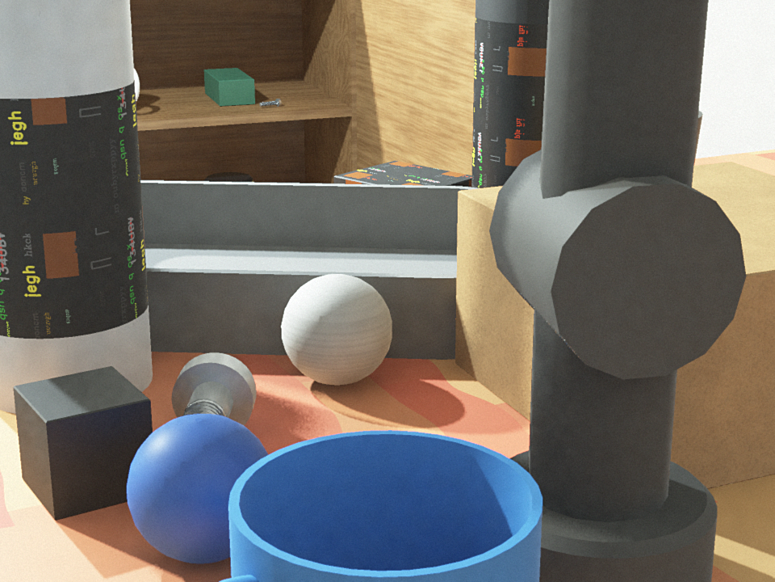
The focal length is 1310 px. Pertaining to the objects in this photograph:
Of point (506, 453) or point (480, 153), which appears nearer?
point (506, 453)

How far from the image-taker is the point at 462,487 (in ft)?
1.387

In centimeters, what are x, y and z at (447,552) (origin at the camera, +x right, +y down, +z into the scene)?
(2.0, 8.6, 43.3)

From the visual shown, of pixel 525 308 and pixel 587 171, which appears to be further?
pixel 525 308

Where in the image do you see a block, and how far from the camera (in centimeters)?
(80,439), 53.3 centimeters

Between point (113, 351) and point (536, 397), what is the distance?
0.838ft

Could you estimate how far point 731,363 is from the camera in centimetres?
54.8

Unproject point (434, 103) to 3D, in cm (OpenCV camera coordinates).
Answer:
(6.1, -24.0, 168.5)

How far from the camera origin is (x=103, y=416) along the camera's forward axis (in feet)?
1.757

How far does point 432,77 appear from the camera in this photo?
1.681 meters

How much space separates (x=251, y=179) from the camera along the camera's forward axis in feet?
6.463

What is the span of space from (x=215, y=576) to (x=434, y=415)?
6.87 inches

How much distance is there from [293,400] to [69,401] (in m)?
0.142

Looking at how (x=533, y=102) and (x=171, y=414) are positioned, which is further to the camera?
(x=533, y=102)

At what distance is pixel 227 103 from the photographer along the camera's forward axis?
193.1cm

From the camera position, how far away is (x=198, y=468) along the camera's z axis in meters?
0.477

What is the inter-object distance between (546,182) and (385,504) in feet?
0.397

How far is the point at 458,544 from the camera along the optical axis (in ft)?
1.411
